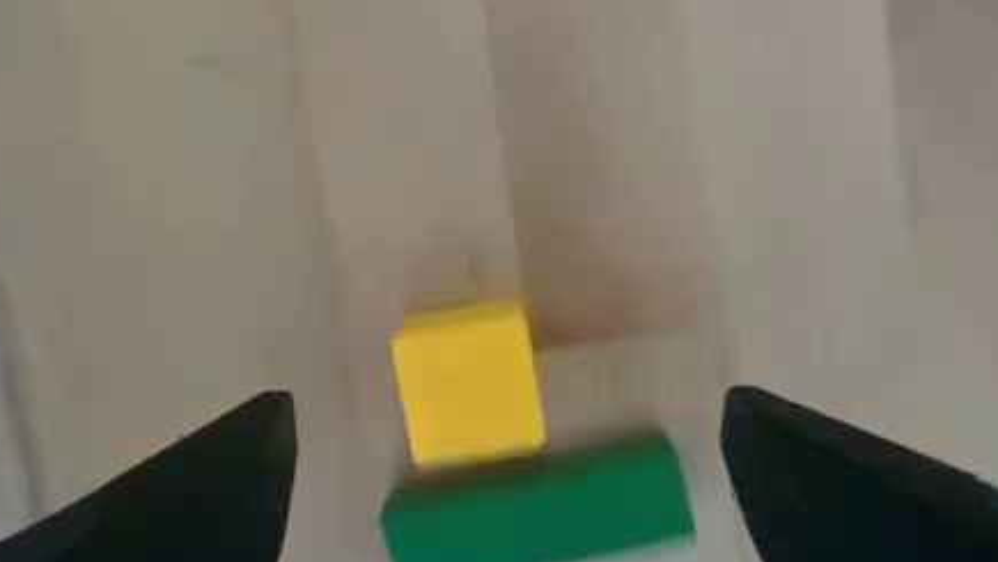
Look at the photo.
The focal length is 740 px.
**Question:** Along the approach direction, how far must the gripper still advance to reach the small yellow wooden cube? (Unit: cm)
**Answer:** 4 cm

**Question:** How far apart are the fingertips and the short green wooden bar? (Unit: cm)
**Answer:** 7 cm

